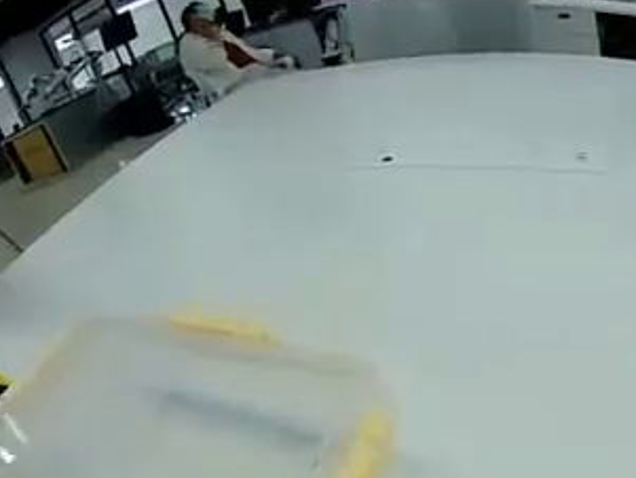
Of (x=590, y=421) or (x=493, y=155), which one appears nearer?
(x=590, y=421)

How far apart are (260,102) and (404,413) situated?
2.326 feet

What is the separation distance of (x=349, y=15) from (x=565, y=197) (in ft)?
2.63

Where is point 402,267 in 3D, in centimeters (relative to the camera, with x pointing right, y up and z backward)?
(6.0, -1.9, -31.0)

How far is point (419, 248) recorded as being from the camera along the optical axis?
324 millimetres

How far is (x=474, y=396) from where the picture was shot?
21.0 cm

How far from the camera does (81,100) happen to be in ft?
12.32

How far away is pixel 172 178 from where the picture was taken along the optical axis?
0.59 meters

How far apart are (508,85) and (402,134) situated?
23.0cm

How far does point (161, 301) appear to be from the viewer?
34.7 centimetres

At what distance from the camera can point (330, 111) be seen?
2.136 feet

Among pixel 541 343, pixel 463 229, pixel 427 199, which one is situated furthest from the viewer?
pixel 427 199

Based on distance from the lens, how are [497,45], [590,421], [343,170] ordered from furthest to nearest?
1. [497,45]
2. [343,170]
3. [590,421]

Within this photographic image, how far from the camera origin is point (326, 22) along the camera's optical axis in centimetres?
356.1

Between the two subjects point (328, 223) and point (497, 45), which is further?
point (497, 45)

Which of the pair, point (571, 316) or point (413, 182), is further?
point (413, 182)

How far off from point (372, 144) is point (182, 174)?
0.857ft

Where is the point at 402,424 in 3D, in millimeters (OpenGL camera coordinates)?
(45, -90, -207)

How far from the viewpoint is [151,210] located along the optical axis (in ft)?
1.69

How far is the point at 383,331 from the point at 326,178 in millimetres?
230

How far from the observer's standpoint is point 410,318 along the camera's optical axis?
0.878 feet

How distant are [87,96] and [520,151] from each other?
14.376 ft

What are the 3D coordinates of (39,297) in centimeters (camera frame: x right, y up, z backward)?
(-30.5, -5.7, -41.9)
